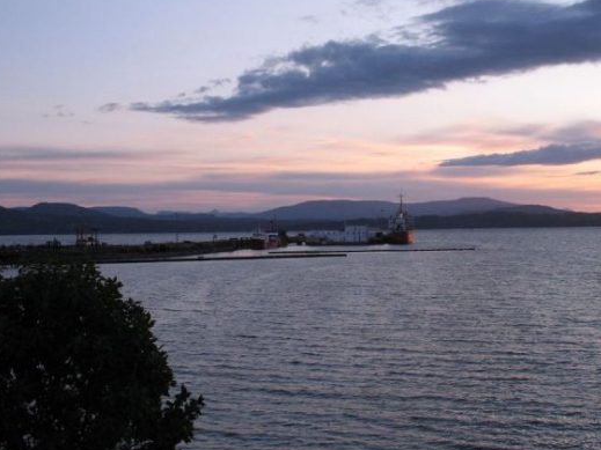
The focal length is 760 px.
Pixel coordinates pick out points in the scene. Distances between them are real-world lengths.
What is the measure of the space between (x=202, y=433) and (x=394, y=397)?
6.94 meters

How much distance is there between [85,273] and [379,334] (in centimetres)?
2987

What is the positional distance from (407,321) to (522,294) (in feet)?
64.2

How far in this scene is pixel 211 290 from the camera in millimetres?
69814

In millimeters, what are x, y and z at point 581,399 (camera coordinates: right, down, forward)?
(8972, 5582, 24179)

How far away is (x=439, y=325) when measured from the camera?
138 feet

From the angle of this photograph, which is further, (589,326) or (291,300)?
(291,300)

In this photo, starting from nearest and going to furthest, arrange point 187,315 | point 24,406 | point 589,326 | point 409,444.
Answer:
point 24,406 < point 409,444 < point 589,326 < point 187,315

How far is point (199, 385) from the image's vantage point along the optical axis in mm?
26956

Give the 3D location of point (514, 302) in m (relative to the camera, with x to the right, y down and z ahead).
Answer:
(15.22, 5.53, 53.90)

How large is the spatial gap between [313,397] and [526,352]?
40.8 feet

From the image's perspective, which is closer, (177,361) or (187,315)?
(177,361)

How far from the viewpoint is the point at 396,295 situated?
61.5 m

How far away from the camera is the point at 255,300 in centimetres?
6016

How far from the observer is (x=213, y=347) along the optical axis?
35.9 meters

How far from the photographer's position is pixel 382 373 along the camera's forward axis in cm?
2864

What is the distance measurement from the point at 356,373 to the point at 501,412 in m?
7.29

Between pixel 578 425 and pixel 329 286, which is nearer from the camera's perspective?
pixel 578 425

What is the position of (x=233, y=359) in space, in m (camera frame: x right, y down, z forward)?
(-2.85, 5.70, 32.31)

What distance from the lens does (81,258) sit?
1099 centimetres

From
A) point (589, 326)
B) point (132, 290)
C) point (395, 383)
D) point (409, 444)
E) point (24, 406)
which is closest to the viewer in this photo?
point (24, 406)

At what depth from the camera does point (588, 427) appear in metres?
21.0

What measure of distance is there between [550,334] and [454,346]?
6.77 metres
